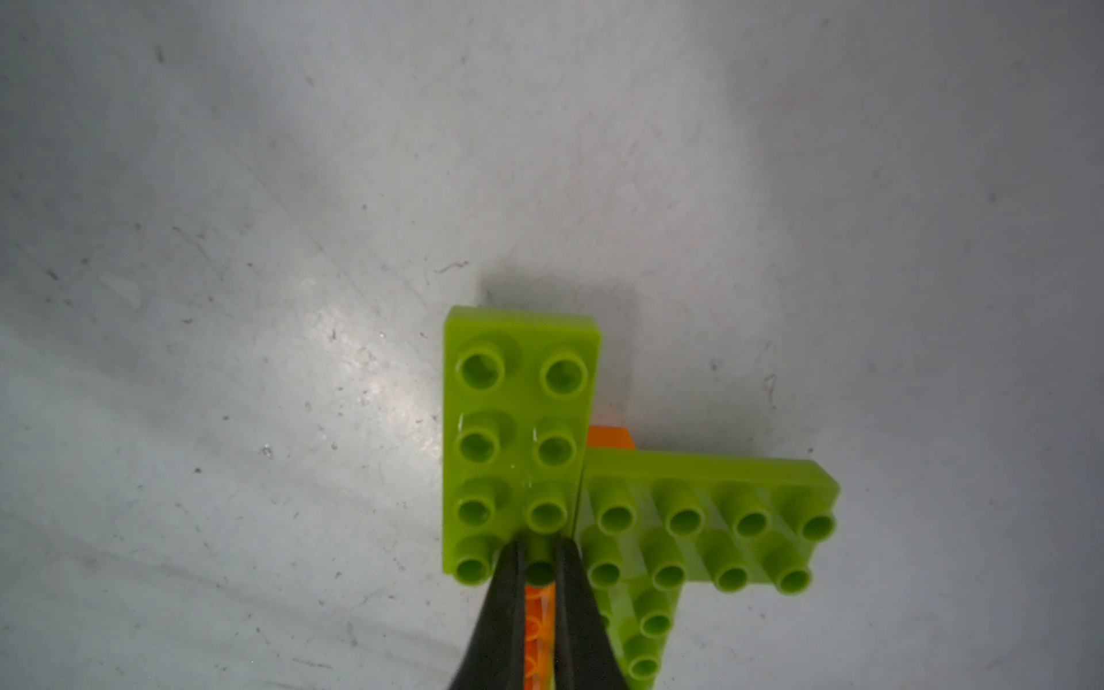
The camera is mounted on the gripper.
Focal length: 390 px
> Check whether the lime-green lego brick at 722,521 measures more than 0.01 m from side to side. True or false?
True.
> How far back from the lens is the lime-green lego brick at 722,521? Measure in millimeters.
Approximately 96 mm.
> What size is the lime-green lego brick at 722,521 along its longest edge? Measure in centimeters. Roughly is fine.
Approximately 6 cm.
